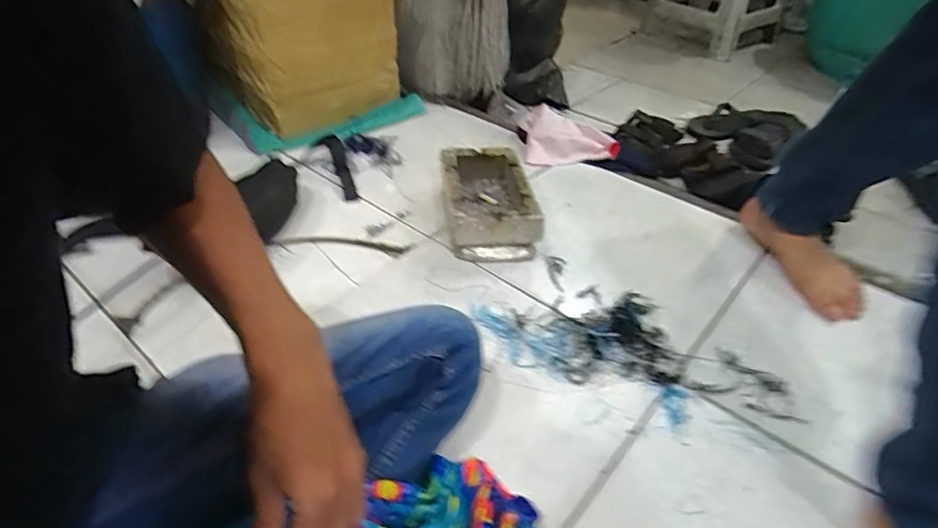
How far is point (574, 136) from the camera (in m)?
1.019
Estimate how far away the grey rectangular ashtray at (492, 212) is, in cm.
83.5
